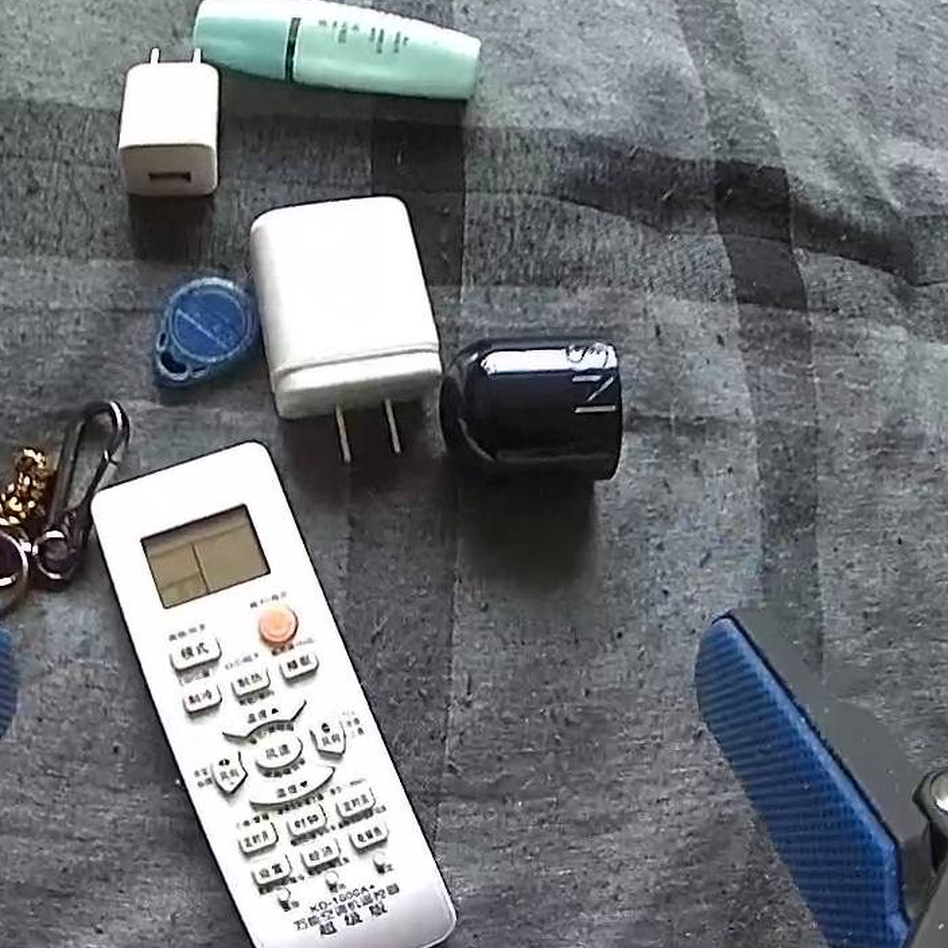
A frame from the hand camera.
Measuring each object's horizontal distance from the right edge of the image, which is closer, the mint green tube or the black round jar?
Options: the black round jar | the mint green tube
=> the black round jar
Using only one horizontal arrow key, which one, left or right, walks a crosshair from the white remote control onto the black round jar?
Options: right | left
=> right
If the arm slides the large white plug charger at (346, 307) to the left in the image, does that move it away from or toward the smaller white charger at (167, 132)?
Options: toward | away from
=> toward
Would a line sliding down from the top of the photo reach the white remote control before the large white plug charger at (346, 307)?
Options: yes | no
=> no
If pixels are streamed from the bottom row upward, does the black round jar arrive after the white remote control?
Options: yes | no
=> yes
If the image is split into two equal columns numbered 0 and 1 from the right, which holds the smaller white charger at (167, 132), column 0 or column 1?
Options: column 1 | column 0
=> column 1
